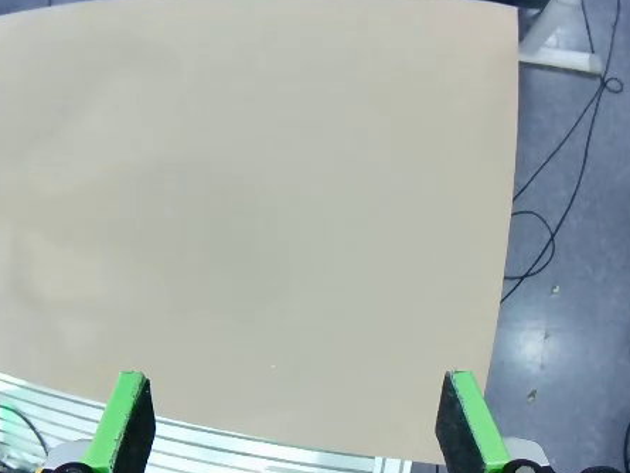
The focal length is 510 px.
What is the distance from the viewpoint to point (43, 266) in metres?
0.693

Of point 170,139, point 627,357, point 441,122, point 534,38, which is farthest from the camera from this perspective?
point 627,357

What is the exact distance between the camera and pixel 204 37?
647mm

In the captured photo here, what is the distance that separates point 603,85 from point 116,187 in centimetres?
143.5

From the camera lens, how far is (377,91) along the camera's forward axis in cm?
61.7

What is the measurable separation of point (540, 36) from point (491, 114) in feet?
2.721

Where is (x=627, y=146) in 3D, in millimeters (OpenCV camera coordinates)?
(977, -283, 1380)

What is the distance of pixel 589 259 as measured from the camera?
1.414 metres

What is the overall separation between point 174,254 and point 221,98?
0.701 feet

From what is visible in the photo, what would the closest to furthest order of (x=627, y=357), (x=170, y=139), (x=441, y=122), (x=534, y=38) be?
(x=441, y=122), (x=170, y=139), (x=534, y=38), (x=627, y=357)

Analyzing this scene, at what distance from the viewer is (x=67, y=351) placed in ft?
2.268

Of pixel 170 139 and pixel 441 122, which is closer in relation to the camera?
pixel 441 122

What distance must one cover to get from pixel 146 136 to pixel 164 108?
46 mm

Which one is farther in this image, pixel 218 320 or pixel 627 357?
pixel 627 357

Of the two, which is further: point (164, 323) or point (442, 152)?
point (164, 323)

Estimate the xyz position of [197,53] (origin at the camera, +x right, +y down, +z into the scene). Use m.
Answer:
(-0.155, -0.248, 0.650)

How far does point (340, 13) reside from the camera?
0.622 m

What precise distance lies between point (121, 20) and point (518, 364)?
1391mm

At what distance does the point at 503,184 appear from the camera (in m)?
0.597

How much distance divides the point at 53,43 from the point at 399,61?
519 mm

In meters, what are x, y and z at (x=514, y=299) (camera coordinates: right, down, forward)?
(0.599, 0.184, 1.454)

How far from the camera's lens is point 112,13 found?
66.8cm

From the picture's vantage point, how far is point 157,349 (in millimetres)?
668
